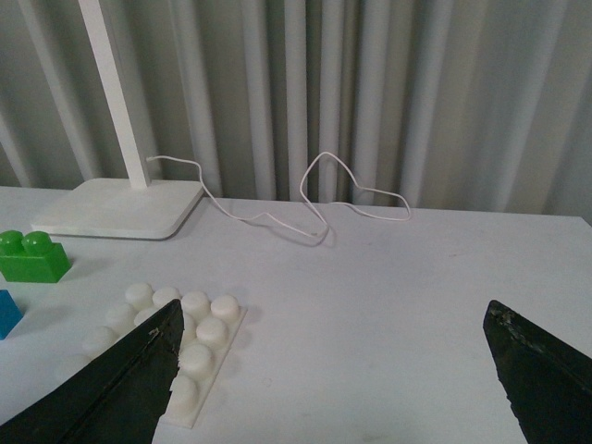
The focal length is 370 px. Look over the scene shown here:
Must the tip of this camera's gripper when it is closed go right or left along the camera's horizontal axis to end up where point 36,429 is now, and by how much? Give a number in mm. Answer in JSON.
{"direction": "left", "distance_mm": 49}

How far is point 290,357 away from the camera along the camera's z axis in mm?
331

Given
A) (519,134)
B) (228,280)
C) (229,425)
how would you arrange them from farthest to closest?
(519,134) > (228,280) > (229,425)

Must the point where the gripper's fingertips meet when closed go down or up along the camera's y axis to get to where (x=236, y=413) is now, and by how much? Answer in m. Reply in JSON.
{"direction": "down", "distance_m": 0.124}

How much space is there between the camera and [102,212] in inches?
21.23

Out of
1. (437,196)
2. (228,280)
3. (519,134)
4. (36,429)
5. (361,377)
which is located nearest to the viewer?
(36,429)

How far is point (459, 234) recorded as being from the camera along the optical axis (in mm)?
500

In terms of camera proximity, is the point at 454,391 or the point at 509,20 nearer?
the point at 454,391

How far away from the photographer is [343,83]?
52.4 cm

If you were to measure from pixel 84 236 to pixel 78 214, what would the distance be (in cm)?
4.5

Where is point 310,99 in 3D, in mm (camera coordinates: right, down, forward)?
(21, -190, 549)

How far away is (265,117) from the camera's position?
1.842ft

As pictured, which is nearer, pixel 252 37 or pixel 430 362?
pixel 430 362

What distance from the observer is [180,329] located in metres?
0.100

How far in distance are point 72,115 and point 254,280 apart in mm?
455

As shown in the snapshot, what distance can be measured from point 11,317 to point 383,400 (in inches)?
14.35

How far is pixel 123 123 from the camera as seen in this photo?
539 millimetres

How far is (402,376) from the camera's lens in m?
0.312

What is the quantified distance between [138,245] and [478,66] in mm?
527

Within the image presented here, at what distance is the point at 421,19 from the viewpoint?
1.564 feet

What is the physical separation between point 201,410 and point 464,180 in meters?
0.522

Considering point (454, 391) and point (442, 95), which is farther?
point (442, 95)

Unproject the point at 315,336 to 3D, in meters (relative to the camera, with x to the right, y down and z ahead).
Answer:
(0.019, 0.105, 0.352)

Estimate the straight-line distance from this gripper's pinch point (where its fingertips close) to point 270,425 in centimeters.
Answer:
22.1

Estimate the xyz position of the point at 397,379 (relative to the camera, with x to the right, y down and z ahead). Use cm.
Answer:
(8.5, 13.0, 31.0)

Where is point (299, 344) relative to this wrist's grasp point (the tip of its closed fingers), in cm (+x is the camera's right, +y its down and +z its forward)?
(-0.5, 8.8, 24.4)

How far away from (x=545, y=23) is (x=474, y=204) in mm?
271
